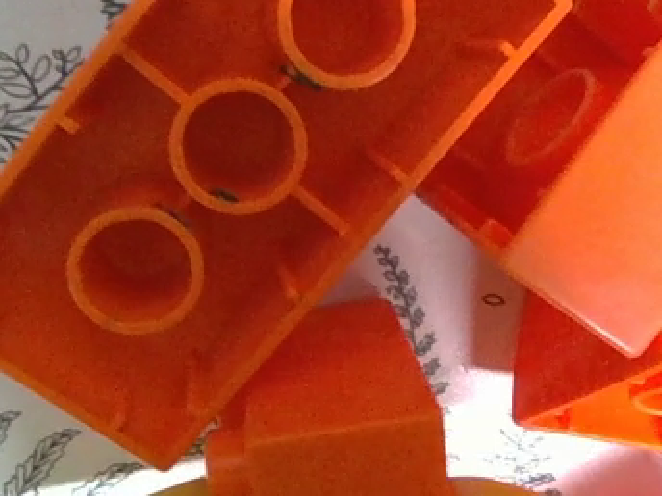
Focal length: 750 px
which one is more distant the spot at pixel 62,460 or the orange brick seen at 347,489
The spot at pixel 62,460 lies farther out.

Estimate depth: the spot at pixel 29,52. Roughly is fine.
Looks like 9 centimetres.

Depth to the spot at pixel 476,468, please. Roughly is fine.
It's about 11 centimetres away.

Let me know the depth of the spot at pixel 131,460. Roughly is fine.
That's 10 centimetres.

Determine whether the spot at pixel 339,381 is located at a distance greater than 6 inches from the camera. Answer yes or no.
no

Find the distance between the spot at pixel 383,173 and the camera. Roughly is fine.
8 centimetres from the camera.

